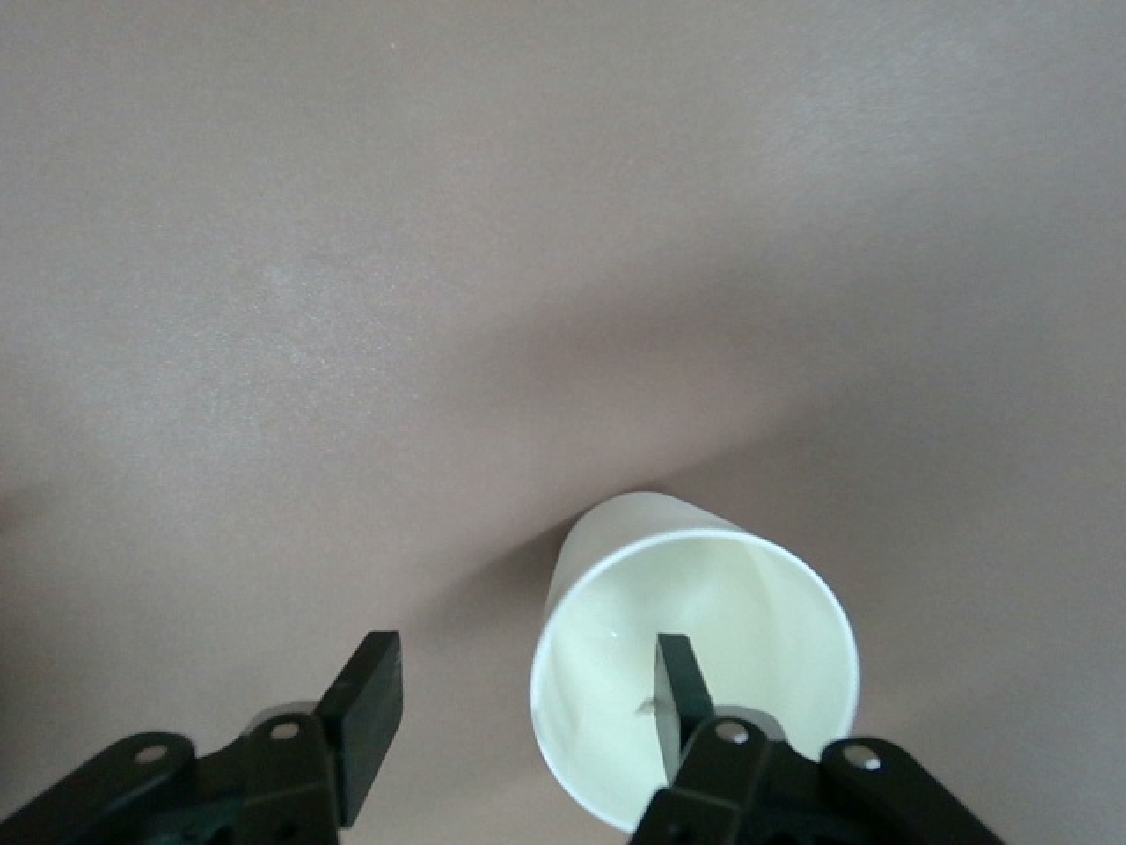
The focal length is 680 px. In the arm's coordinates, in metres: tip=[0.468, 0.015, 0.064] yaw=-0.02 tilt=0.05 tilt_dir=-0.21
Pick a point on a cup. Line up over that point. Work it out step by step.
Cup: pixel (651, 564)
Where the gripper would land: (525, 688)
Gap right in the picture: about 0.044 m
Gap up in the picture: about 0.008 m
Picture right, in the arm's axes = (cos(yaw), sin(yaw)) = (cos(-0.02), sin(-0.02)) = (1.000, -0.020)
Picture up, in the arm's axes = (-sin(yaw), cos(yaw)) = (0.020, 1.000)
Move = gap right * picture right + gap up * picture up = 0.044 * (1.000, -0.020) + 0.008 * (0.020, 1.000) = (0.044, 0.007) m
Target = tip + move = (0.468, 0.015) + (0.044, 0.007) = (0.512, 0.022) m
Length of the move = sqrt(0.044^2 + 0.007^2) = 0.045 m
Already lined up (within 0.02 m)? 0.045 >= 0.02, so no
